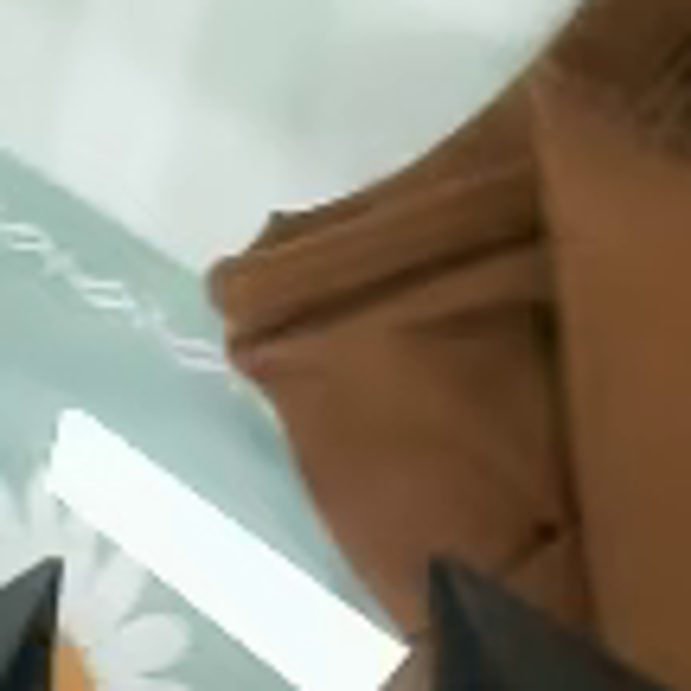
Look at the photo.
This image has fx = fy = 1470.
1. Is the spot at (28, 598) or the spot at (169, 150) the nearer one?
The spot at (28, 598)
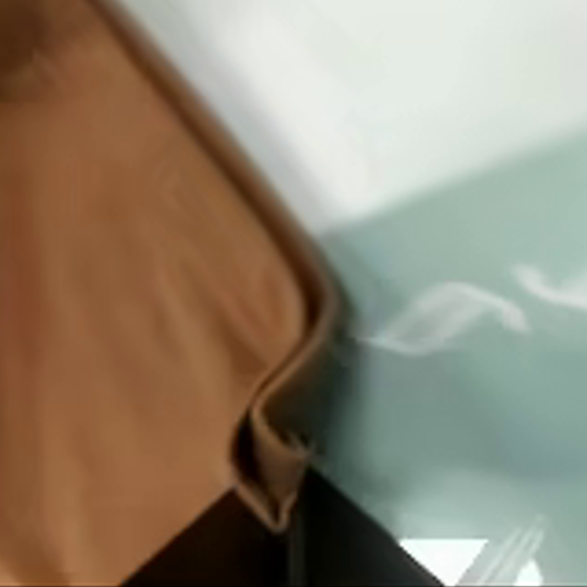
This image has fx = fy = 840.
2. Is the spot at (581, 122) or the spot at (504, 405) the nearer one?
The spot at (581, 122)
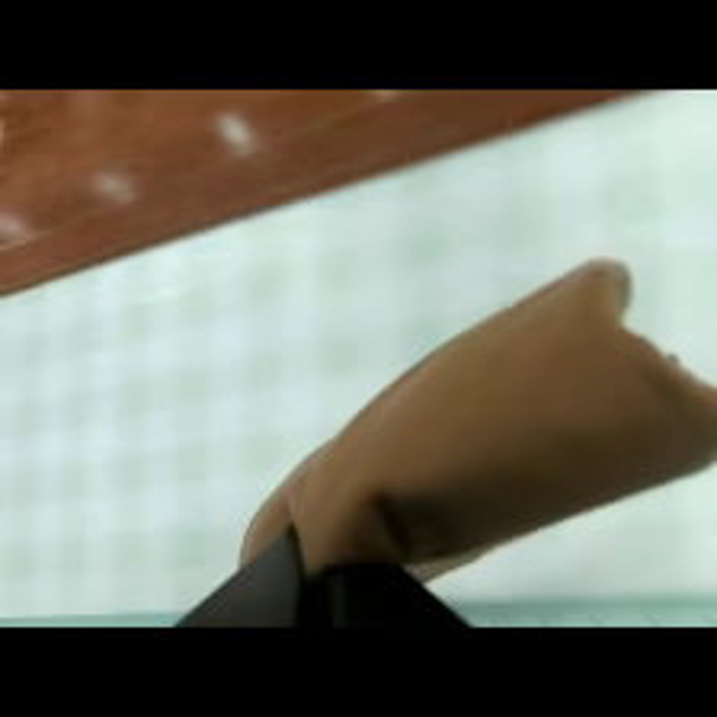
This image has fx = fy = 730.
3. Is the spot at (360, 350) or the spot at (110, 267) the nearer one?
The spot at (360, 350)
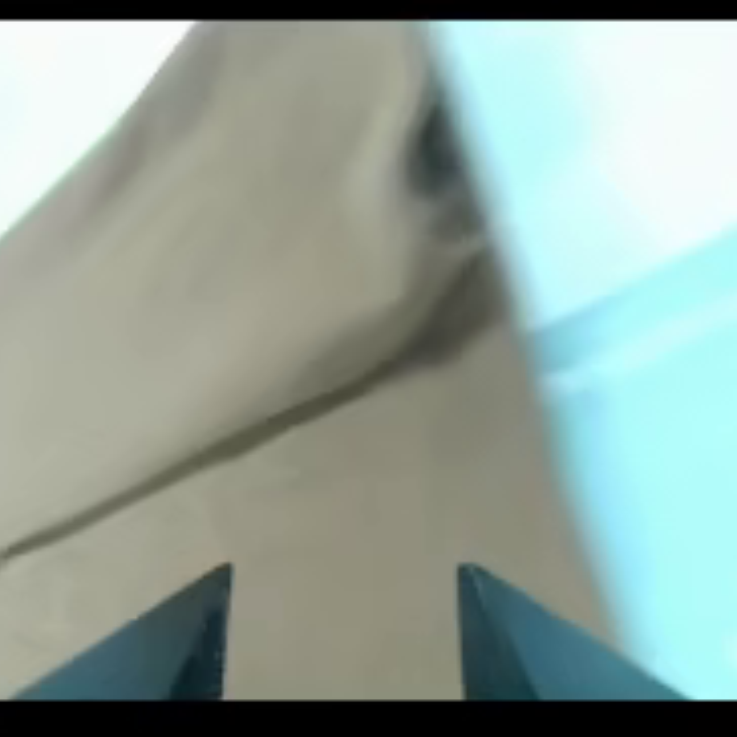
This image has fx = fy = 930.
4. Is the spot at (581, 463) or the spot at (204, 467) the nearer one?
The spot at (581, 463)
